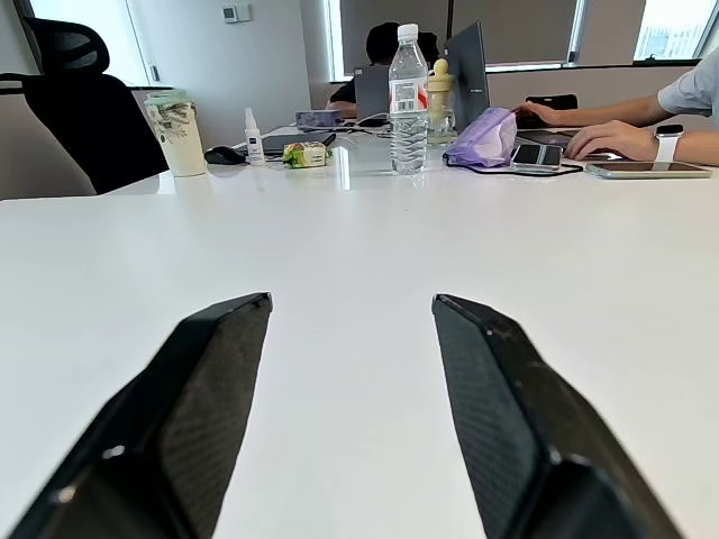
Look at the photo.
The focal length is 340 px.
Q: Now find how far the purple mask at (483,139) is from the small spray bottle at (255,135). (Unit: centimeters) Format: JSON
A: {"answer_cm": 47.4}
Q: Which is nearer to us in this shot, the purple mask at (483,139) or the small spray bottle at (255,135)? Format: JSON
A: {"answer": "purple mask"}
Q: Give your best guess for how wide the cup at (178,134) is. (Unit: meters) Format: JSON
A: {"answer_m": 0.075}
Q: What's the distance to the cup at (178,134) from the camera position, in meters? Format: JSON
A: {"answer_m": 0.648}
